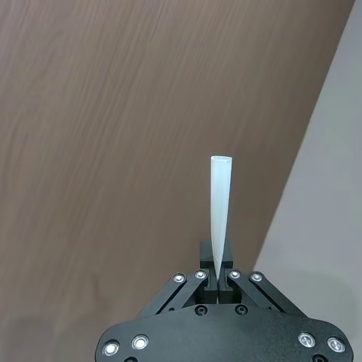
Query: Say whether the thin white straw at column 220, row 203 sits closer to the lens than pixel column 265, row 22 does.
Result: yes
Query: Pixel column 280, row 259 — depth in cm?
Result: around 75.0 cm
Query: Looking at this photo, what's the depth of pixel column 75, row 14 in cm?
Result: around 30.0 cm
